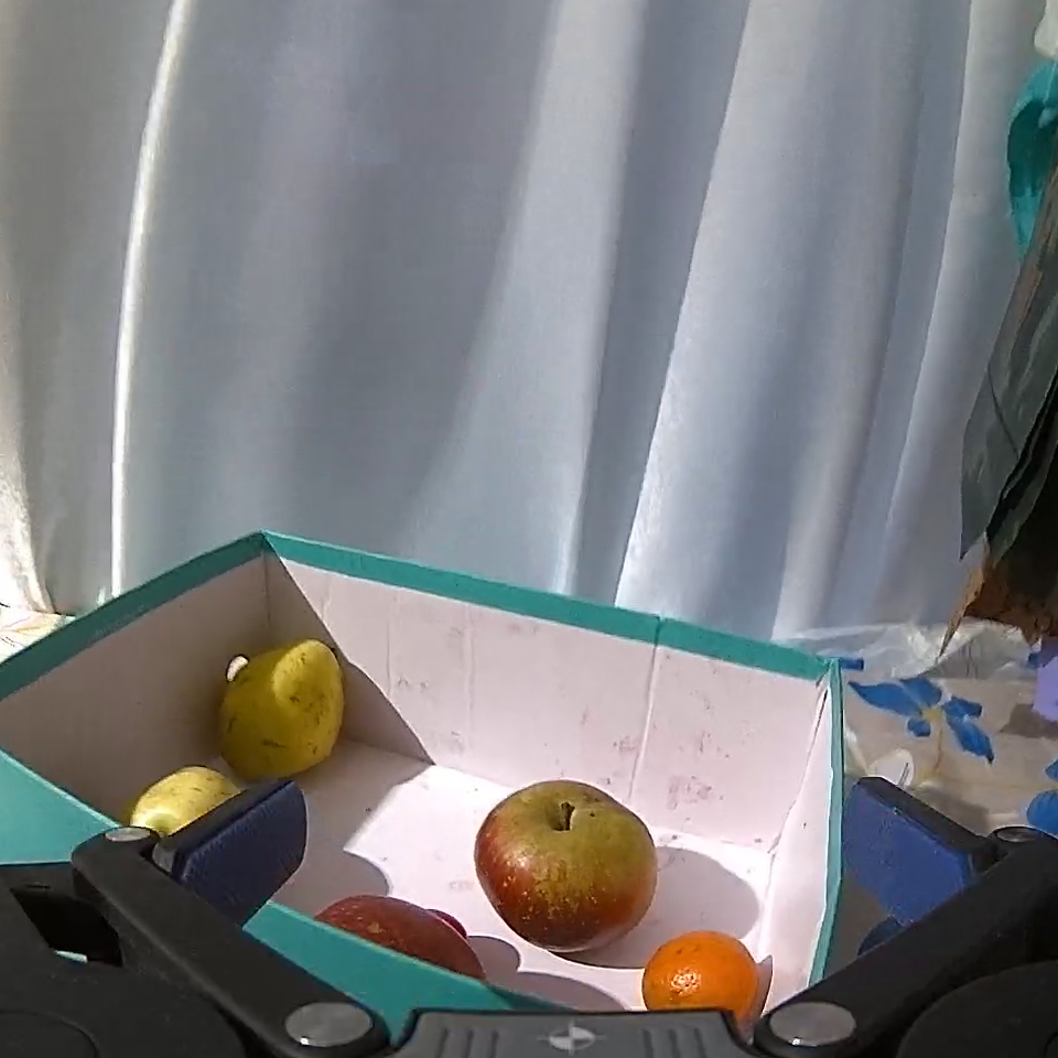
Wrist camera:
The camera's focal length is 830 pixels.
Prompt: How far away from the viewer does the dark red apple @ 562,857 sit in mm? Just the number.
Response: 284

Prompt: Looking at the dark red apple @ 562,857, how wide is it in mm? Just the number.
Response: 64

